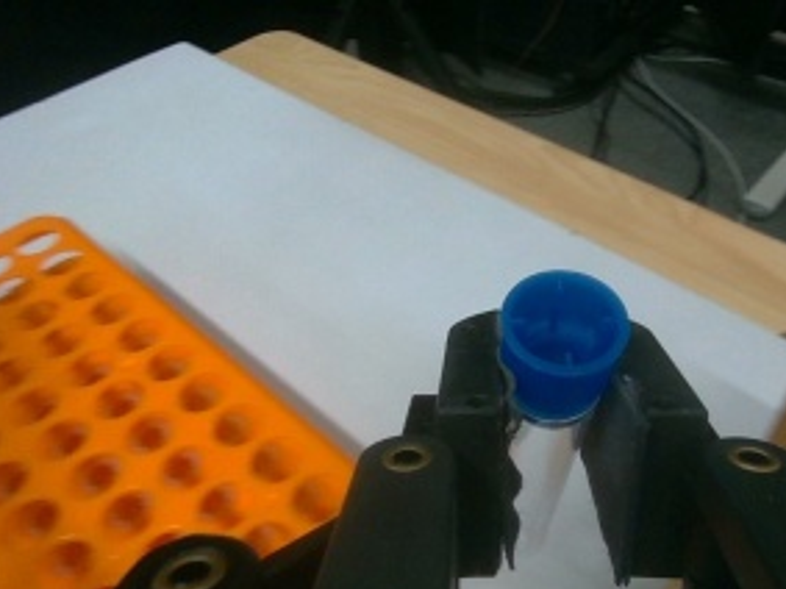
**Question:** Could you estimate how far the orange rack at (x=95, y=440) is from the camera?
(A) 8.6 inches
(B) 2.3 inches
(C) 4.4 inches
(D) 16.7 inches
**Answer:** A

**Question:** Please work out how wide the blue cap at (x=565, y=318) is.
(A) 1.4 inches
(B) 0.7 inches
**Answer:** B

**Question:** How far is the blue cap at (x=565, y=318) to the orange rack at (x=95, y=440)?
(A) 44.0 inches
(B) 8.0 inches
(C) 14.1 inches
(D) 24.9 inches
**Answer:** B

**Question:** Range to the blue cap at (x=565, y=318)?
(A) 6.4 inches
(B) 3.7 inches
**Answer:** B

